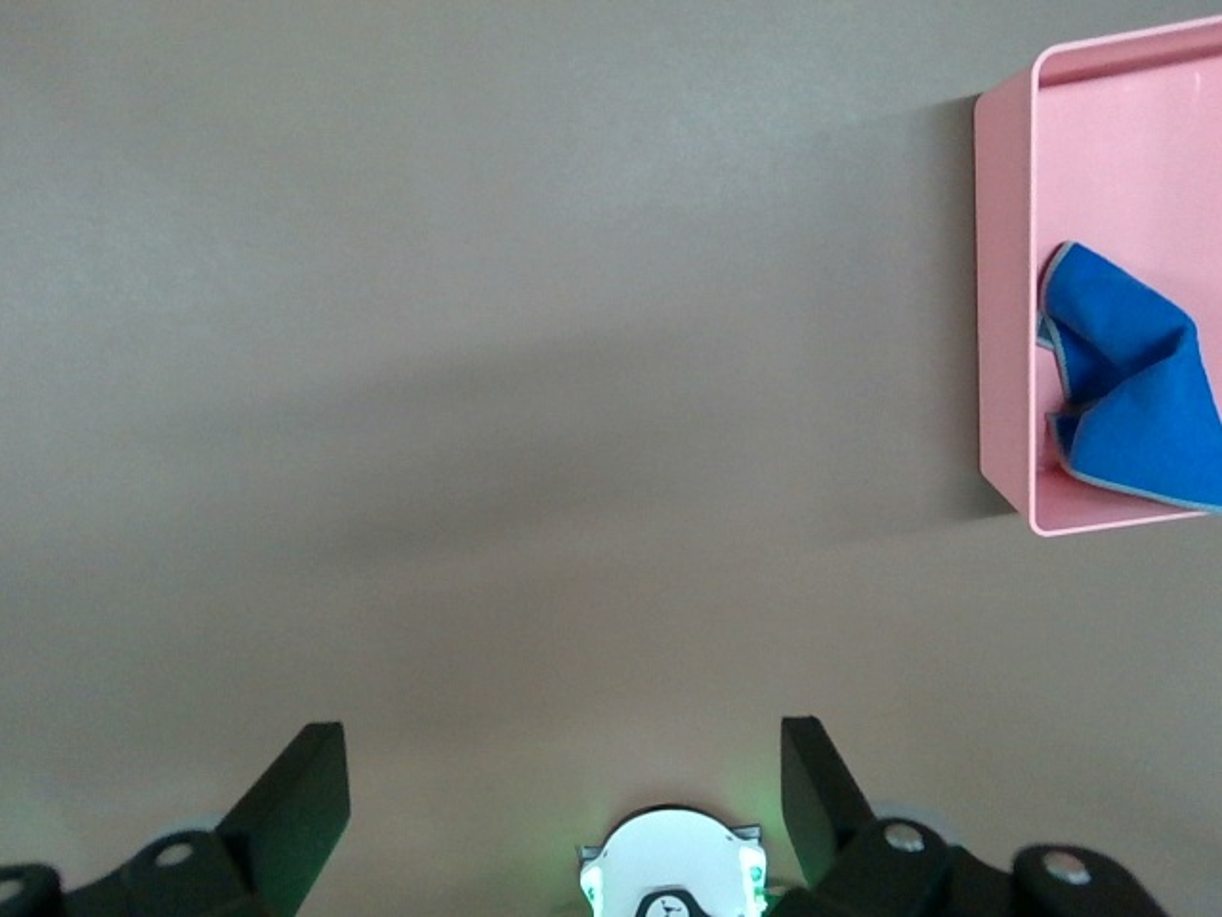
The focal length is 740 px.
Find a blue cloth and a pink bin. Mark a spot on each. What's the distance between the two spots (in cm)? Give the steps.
Blue cloth: at (1131, 392), depth ≈ 51.8 cm
Pink bin: at (1003, 287), depth ≈ 52.9 cm
Difference in the image plane ≈ 11.5 cm
Depth difference = 52.9 − 51.8 = 1.1 cm
Distance = √(difference in the image plane² + depth difference²) = √(11.5² + 1.1²) = 11.6 cm
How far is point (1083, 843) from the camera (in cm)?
73.5
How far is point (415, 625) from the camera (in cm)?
68.1
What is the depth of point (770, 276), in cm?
57.9
